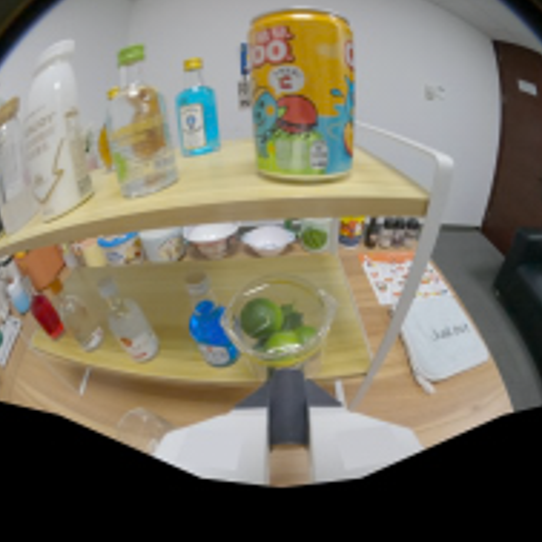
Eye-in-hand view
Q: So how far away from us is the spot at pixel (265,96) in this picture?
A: Its depth is about 0.096 m.
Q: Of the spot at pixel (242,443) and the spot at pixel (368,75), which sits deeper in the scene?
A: The more distant is the spot at pixel (368,75).
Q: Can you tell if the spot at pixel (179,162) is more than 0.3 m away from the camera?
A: No
